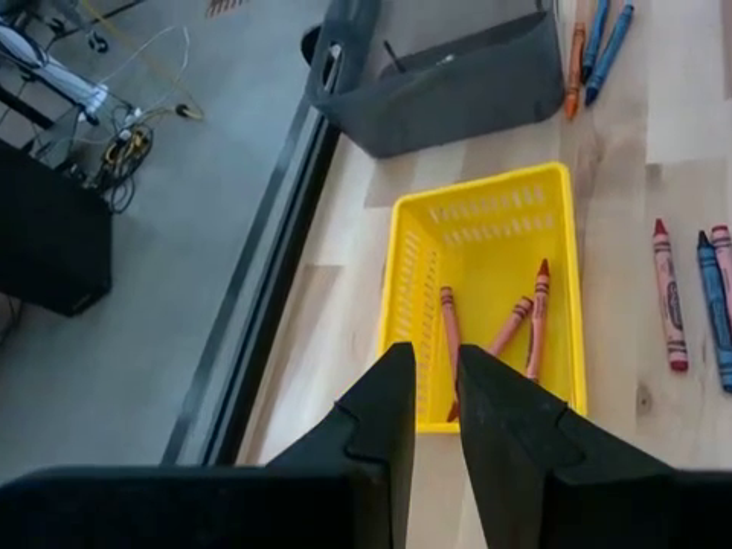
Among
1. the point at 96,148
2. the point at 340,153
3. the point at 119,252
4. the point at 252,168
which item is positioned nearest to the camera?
the point at 340,153

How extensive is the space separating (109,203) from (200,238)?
2.761 feet

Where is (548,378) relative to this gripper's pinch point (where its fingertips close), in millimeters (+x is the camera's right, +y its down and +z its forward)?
(91, 41, 174)

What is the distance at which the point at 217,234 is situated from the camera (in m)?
2.01

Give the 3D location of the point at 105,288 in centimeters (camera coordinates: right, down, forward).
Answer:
(-113.5, 6.4, 221.4)

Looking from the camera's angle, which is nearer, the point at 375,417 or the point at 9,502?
the point at 9,502

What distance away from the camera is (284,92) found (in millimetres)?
2211

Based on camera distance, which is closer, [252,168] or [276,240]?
[276,240]

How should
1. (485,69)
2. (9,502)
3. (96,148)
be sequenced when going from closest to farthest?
(9,502)
(485,69)
(96,148)

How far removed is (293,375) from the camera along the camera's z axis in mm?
389

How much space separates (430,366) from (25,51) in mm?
3369

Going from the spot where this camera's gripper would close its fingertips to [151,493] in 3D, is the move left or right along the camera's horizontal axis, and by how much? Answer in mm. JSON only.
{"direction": "left", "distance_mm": 31}

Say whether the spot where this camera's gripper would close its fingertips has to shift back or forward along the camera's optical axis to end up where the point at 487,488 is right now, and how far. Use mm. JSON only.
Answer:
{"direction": "back", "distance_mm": 27}

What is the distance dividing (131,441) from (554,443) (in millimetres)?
1953

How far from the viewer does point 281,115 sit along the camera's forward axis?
7.038 feet

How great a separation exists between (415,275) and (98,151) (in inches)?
120.76

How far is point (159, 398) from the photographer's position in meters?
1.76

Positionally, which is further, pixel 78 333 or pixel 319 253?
pixel 78 333

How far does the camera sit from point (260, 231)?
73.97 inches

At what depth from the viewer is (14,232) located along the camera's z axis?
1950 mm

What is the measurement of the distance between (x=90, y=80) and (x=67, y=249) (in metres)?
1.98

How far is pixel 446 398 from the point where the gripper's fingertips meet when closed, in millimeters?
212

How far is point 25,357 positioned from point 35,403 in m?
0.32

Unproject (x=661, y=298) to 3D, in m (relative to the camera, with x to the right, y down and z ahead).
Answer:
(0.168, 0.013, 0.271)

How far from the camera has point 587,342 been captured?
11.17 inches

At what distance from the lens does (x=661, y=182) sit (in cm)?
30.1

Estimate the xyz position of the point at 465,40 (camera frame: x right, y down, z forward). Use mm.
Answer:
(93, -216, 452)
